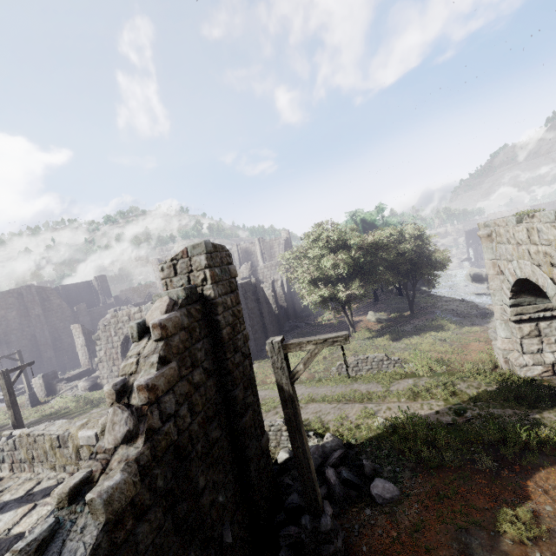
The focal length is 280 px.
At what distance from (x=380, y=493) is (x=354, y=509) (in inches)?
29.0

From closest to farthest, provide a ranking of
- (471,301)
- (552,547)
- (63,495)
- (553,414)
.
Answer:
(63,495) < (552,547) < (553,414) < (471,301)

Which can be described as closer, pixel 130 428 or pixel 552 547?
pixel 130 428

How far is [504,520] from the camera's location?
18.2ft

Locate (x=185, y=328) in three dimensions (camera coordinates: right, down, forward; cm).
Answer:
(-184, 101, 554)

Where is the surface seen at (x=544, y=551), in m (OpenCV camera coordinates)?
(4.77, 4.89, 4.98)

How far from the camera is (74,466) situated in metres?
8.44

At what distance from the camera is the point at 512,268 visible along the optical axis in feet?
31.6

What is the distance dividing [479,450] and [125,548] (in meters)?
8.49

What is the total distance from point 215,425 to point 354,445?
5.53 m

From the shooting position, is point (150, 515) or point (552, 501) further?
point (552, 501)

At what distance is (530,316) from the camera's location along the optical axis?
1030 centimetres

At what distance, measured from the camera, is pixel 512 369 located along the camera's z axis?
36.6 ft

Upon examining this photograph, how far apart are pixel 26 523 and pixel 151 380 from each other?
6.62 meters

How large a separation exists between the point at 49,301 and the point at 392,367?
44995 millimetres

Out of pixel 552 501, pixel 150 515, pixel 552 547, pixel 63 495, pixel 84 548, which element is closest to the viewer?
pixel 84 548

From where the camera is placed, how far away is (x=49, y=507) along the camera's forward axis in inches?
284

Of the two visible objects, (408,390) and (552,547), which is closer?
(552,547)

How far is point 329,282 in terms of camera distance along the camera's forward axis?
66.5ft

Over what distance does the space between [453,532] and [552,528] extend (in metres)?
1.75

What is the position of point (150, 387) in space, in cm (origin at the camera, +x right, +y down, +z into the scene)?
(-198, 170, 433)

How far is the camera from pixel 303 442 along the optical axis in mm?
5309

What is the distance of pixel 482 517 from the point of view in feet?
19.1
